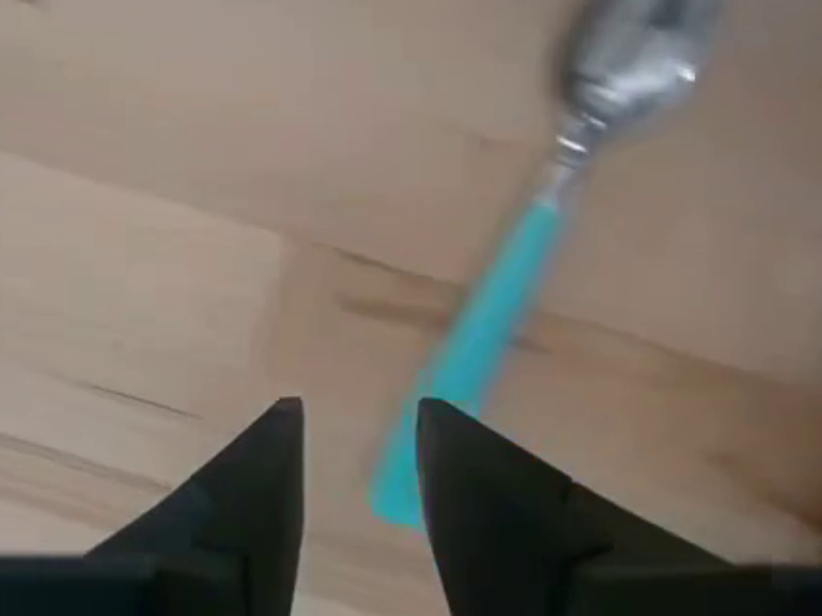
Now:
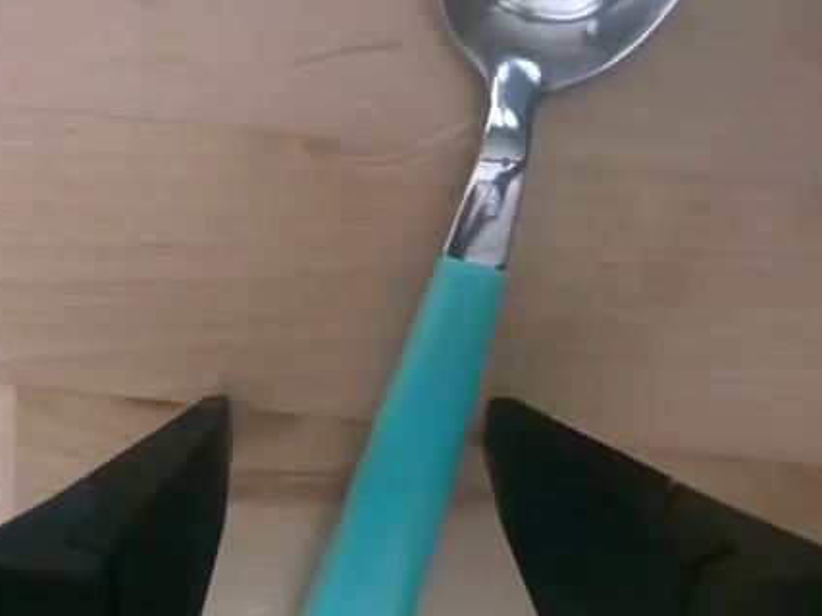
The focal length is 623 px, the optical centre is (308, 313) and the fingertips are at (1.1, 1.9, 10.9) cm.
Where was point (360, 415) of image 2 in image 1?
[463, 284]
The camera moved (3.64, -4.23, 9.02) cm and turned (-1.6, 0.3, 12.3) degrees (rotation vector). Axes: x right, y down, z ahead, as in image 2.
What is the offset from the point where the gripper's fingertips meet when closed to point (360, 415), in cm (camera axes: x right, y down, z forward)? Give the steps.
Same point in image 1: (463, 284)
Lens distortion: small
Corrected for the turn = (463, 284) rotated by (1.6, -0.3, -12.3) degrees = (448, 235)
Parallax in y = 235 − 415 = -180 px
Pixels from centre = 235 − 313 = -78 px
Depth = (focal length × move down − pixels from centre × move ahead) / parallax = (623 × (-4.23) − (-78) × 9.02) / (-180) = (-2635.29 − (-703.56)) / (-180) = -1931.73 / (-180) = 10.7 cm
Right of the camera = (x − centre x) × depth / focal length = (360 − 308) × 10.7 / 623 = 0.9 cm
Down from the camera = (y − centre y) × depth / focal length = (415 − 313) × 10.7 / 623 = 1.8 cm
From the fingertips = (right, down, depth) − fingertips = (0.9, 1.8, 10.7) − (1.1, 1.9, 10.9) = (-0.2, -0.1, -0.2) cm
Would the fingertips close on that exact spot? yes
